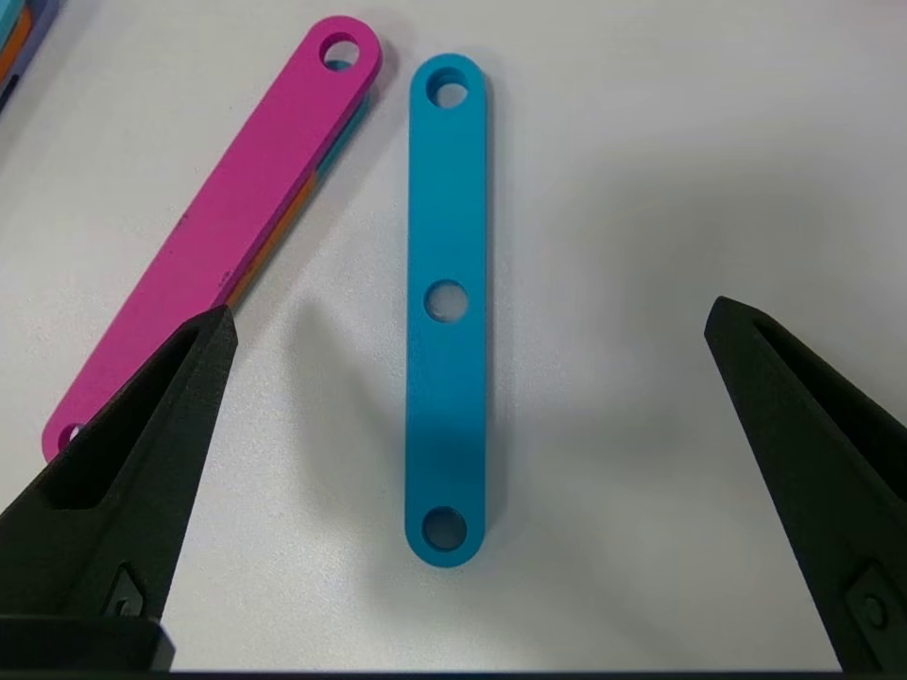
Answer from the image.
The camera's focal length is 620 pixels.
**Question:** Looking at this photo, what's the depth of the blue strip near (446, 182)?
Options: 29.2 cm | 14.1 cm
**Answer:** 14.1 cm

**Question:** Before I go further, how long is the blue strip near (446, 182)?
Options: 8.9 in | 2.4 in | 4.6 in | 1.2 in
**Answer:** 4.6 in

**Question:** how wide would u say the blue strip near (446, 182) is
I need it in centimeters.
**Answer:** 1.8 cm

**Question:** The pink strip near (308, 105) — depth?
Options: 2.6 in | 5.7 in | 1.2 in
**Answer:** 5.7 in

